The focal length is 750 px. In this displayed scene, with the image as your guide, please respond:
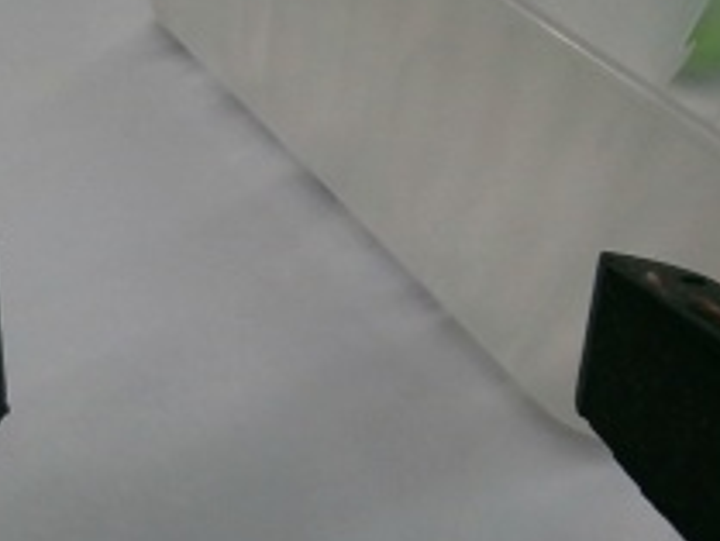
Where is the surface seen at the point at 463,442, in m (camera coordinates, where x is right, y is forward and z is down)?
(0.023, 0.183, 0.040)

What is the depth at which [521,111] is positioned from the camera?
0.143m

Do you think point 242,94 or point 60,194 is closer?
point 60,194

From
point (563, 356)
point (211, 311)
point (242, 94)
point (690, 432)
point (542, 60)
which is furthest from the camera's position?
point (242, 94)

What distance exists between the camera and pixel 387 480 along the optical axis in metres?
0.174

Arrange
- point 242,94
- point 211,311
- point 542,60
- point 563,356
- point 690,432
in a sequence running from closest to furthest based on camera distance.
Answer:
point 690,432 → point 542,60 → point 563,356 → point 211,311 → point 242,94

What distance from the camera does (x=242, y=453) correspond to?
0.565 feet

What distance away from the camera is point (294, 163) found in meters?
0.230

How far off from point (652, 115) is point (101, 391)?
0.425 ft

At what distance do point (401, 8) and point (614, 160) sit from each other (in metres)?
0.053

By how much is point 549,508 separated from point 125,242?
4.91 inches

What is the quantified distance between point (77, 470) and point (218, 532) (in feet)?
0.115

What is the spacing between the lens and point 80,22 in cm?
25.8

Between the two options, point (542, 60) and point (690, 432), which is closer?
point (690, 432)

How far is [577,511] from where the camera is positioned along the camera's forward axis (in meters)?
0.178

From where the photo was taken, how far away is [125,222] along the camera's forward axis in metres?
0.206

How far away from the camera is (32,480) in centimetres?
15.9

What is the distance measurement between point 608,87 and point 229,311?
10.7cm

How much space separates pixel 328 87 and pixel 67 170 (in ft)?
0.279

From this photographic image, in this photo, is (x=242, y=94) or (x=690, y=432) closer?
(x=690, y=432)

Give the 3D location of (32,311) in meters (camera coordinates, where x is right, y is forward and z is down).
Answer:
(-0.085, 0.184, 0.011)

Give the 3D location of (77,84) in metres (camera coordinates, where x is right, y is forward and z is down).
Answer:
(-0.095, 0.237, -0.063)

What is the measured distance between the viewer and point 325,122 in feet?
0.656
